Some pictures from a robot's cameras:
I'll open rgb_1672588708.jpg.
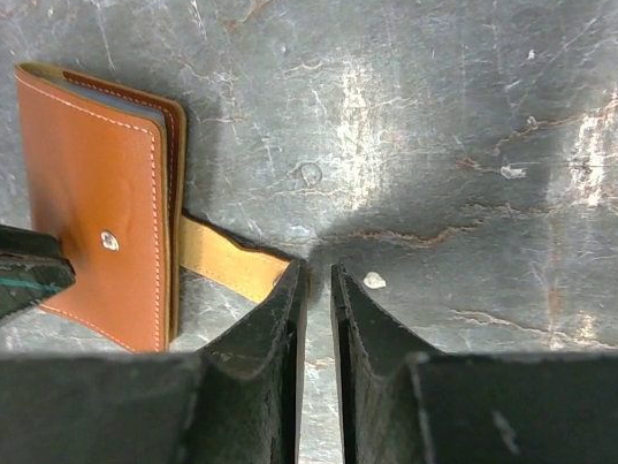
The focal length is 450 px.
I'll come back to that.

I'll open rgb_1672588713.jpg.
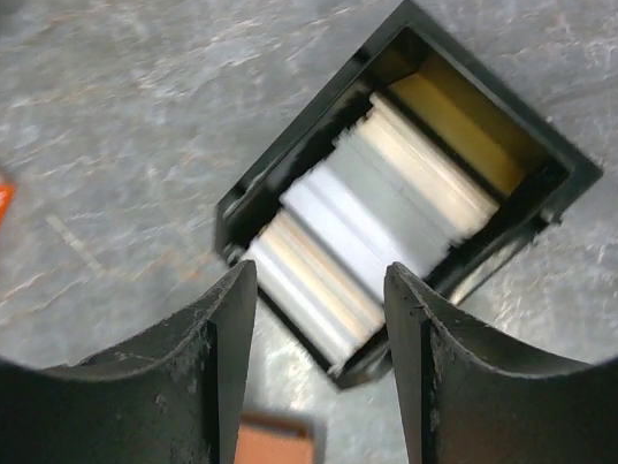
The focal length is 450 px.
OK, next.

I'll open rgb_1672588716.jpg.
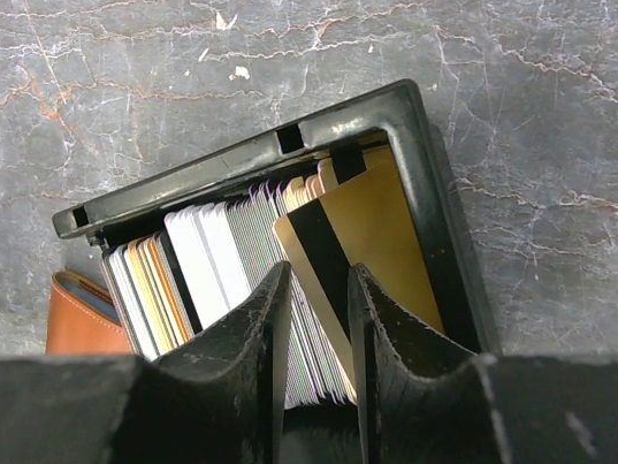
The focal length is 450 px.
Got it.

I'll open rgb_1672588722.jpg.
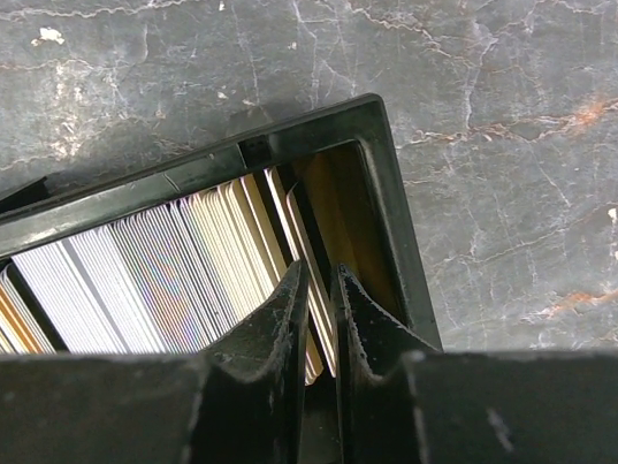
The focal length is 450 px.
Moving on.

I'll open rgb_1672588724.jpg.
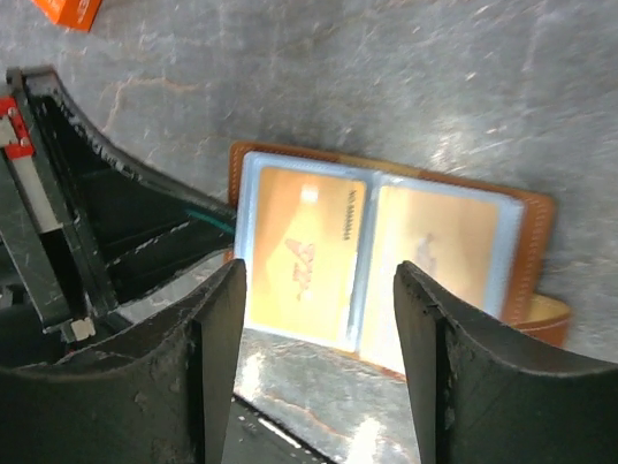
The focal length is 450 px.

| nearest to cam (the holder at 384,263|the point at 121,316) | the holder at 384,263 |
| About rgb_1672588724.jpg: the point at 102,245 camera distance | 20.3 cm |
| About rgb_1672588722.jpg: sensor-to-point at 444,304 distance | 22.9 cm |
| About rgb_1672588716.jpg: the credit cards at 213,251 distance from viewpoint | 18.1 cm |
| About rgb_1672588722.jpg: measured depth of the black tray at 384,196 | 14.2 cm |
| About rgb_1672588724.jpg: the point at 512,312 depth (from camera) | 18.8 cm |
